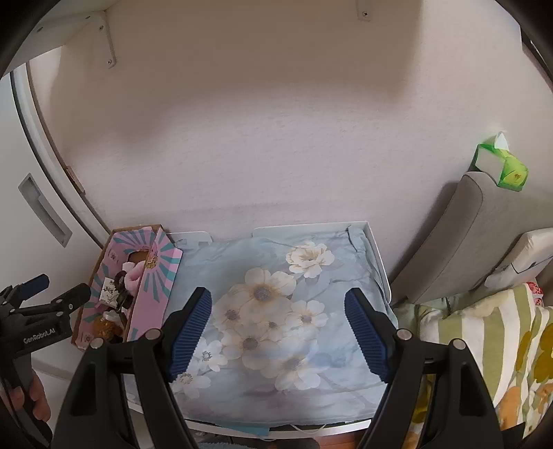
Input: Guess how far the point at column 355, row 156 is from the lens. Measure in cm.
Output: 32.1
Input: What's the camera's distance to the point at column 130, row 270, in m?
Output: 0.399
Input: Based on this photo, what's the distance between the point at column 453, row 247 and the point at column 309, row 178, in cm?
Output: 33.1
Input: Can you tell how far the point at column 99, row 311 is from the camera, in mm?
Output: 344
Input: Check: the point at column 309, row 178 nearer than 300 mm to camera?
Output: No
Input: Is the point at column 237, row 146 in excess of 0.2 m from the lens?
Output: Yes
